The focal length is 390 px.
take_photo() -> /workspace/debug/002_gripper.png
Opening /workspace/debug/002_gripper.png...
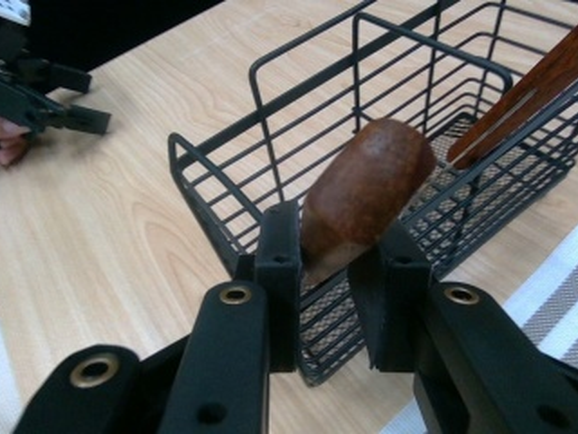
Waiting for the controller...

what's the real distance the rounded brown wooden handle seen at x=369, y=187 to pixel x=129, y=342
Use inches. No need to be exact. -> 9
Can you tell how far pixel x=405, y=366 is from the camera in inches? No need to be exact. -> 3
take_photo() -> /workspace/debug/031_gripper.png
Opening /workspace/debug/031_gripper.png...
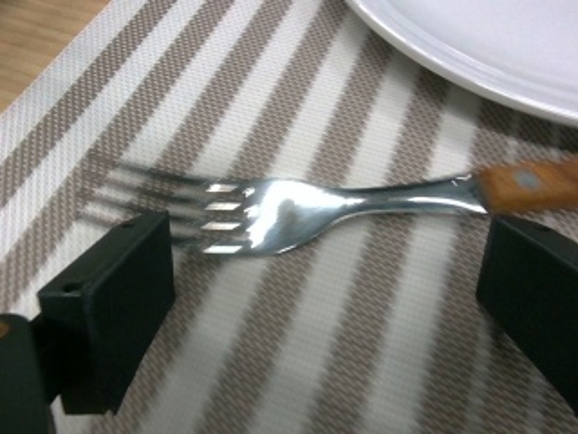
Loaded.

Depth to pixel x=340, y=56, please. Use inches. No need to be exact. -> 6
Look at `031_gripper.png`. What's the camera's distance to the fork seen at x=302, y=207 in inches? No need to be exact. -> 4
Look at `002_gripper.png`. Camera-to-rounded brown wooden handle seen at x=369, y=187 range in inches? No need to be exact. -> 3
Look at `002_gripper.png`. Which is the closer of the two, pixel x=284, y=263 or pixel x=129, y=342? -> pixel x=284, y=263
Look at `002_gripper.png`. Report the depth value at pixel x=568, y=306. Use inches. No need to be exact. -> 9
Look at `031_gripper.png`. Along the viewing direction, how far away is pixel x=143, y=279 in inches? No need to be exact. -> 3
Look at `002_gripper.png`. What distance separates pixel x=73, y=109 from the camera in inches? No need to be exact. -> 14
